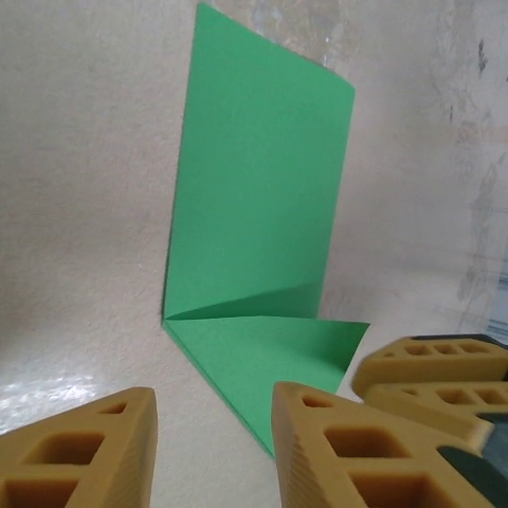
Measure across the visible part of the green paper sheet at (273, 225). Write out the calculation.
Real size ~ 16.1 cm
Endpoints: (252, 432), (292, 53)
Size in the image = sqrt((292 - 252)**2 + (432 - 53)**2) = 381 px
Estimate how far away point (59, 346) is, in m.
0.111
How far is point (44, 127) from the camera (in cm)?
9.7
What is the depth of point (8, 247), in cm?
9.7
